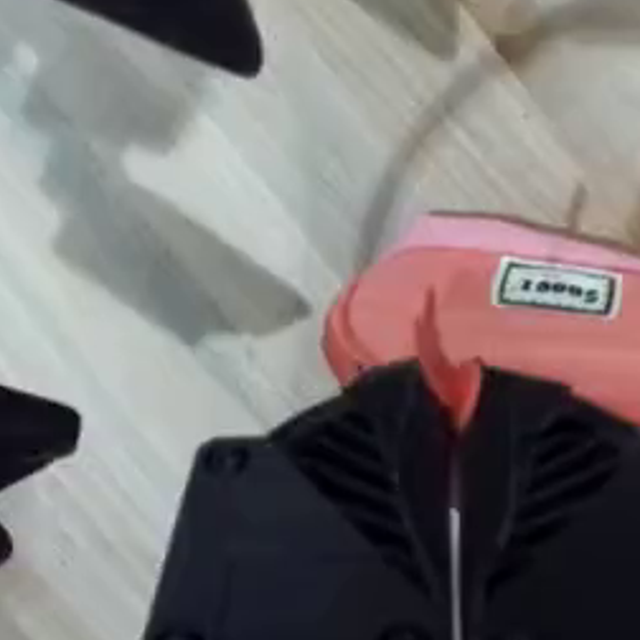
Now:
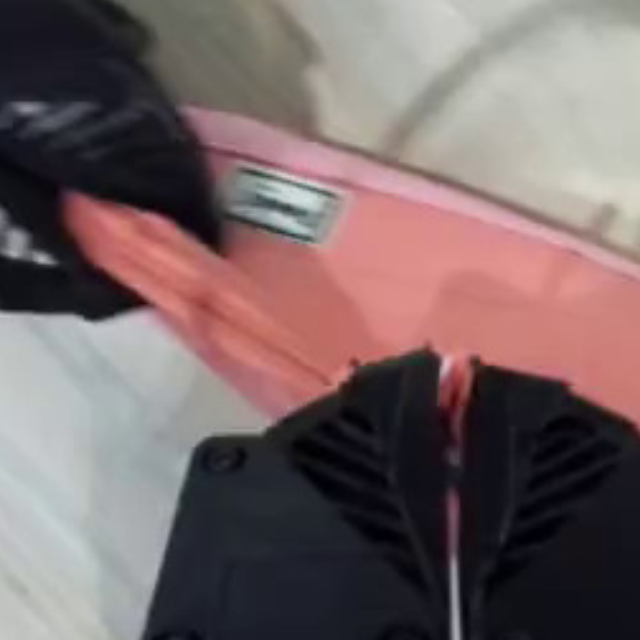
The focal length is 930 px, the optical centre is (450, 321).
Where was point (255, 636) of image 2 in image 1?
on the gripper
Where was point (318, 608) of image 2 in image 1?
on the gripper
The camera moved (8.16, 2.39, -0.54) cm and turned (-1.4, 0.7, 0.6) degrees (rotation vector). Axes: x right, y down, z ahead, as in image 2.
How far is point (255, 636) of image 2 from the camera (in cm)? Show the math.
In image 1: it moves with the camera, so can't triangulate
Estimated depth ≈ 11.4 cm
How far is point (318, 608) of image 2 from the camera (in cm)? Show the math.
In image 1: it moves with the camera, so can't triangulate
Estimated depth ≈ 11.9 cm
